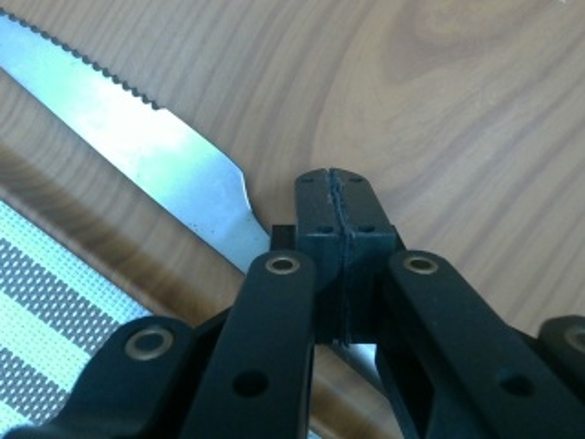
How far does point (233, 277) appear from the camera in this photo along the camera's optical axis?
109mm

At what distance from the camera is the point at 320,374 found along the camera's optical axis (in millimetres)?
108

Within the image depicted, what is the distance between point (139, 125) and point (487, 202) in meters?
0.101

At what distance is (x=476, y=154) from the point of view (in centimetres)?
11.6

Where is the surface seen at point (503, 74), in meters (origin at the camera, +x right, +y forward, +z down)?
(0.063, 0.117, -0.044)

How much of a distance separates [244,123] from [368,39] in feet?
0.144

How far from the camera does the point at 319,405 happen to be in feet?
0.350

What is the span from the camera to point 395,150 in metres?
0.114

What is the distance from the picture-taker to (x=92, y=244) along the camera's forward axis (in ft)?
0.323

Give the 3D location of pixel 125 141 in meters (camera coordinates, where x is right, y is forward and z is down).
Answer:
(-0.045, 0.107, -0.021)

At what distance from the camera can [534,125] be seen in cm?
11.7

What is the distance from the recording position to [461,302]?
0.064m

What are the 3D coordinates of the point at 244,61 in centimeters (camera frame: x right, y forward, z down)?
(-1.3, 11.1, -4.4)

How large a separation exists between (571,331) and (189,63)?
0.349 feet

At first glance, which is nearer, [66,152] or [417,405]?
[417,405]

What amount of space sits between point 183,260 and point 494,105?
0.330ft

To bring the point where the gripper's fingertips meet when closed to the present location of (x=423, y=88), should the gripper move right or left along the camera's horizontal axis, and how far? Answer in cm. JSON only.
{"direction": "right", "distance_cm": 2.6}

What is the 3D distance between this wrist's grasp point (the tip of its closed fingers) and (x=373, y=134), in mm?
29

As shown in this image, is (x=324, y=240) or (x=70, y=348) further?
(x=70, y=348)

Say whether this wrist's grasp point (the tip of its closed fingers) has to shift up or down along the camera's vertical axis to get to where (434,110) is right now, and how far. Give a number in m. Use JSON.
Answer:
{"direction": "up", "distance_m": 0.034}

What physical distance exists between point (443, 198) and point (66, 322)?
0.365 ft

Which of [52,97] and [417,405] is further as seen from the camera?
[52,97]

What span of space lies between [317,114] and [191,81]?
0.036 m

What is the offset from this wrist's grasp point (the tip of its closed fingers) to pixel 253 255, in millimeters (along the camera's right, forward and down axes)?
(-23, -3, 8)

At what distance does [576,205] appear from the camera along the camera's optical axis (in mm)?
117
